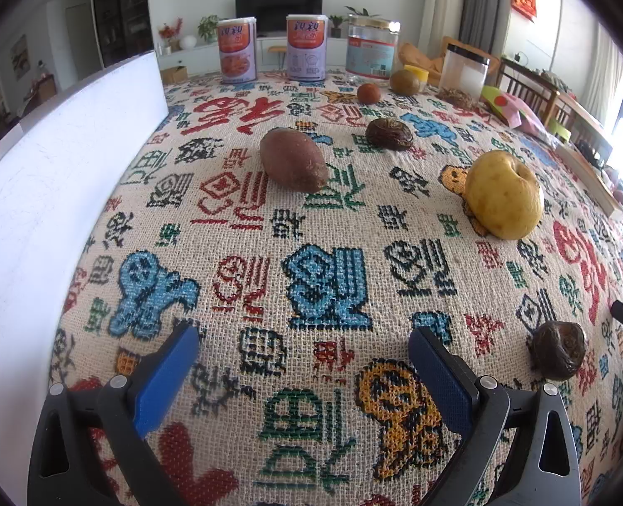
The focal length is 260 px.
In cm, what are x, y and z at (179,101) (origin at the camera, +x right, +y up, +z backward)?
(-20.2, 23.7, -30.8)

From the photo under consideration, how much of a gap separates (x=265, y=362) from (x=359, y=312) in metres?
0.050

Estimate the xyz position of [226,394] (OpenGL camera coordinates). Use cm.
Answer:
(-3.6, -6.1, -9.4)

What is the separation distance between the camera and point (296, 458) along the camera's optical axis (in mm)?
79

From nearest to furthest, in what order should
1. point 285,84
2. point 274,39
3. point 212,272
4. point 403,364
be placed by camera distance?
point 403,364 → point 212,272 → point 285,84 → point 274,39

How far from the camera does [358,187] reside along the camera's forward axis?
0.591 ft

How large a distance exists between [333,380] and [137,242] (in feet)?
0.475

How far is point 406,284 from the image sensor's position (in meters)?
0.132

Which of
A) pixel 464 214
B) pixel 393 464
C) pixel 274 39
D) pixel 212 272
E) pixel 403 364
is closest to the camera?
pixel 393 464

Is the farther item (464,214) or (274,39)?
(274,39)

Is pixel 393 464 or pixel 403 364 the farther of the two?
pixel 403 364

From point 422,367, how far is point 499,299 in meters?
0.080

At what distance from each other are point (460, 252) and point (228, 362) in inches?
5.86

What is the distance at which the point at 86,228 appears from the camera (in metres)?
0.138

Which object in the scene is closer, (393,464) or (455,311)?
(393,464)

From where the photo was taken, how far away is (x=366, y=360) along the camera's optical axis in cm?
10.7

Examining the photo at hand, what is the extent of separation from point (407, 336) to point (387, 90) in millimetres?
397

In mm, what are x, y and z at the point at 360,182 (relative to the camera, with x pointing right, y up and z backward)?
(37, 52, -183)

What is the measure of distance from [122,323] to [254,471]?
0.100 m

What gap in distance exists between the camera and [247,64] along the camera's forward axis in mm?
325

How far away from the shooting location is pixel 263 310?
12.0cm

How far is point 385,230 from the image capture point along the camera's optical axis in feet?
0.508

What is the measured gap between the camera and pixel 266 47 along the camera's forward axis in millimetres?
1893
